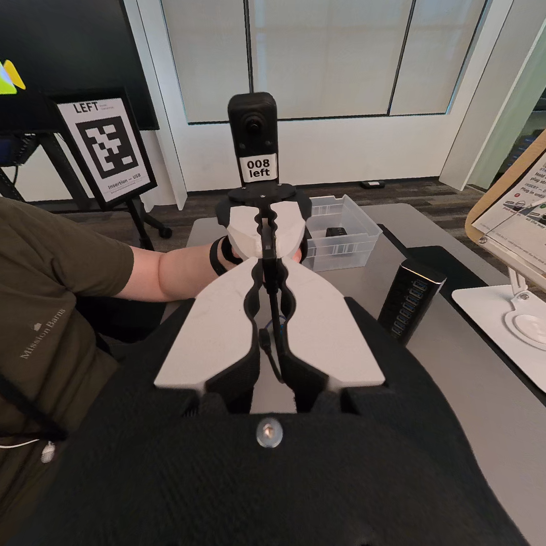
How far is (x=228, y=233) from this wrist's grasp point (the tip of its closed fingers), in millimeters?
57

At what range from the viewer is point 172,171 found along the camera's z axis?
241.0cm

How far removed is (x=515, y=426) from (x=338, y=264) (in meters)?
0.367

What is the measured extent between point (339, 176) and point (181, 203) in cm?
197.9

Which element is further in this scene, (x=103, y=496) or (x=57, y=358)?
(x=57, y=358)

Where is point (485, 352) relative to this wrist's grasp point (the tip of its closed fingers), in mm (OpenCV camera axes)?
(353, 139, 234)

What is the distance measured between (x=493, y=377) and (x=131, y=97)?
162.7 centimetres

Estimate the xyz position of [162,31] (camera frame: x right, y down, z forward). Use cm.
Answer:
(-95.6, -209.1, 198.7)

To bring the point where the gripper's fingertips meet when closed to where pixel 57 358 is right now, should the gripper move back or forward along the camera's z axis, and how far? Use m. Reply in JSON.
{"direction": "forward", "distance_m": 0.183}

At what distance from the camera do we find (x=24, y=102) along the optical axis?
1.086 meters

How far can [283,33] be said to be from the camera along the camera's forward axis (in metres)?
2.127

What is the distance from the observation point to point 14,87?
1.048 metres

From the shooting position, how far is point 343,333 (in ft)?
0.259

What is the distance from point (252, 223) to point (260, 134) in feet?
0.335

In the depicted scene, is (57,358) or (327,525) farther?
(57,358)

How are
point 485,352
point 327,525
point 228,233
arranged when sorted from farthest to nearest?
point 485,352 → point 228,233 → point 327,525

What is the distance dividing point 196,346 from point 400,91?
11.350 ft

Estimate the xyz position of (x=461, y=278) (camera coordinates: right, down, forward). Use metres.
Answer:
(0.426, 0.013, 0.518)

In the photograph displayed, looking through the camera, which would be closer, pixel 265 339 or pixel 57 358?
pixel 265 339

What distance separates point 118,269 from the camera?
40.7 centimetres

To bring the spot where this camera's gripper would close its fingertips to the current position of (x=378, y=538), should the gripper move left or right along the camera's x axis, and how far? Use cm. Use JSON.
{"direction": "right", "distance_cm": 1.8}

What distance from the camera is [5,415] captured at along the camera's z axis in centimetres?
26.6

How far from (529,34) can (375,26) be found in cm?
132.4

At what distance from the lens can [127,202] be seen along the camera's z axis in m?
0.840

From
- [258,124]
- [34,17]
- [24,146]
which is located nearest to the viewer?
[258,124]

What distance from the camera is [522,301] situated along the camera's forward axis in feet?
1.475

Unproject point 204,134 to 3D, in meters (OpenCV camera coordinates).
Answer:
(-0.741, -1.509, 2.494)
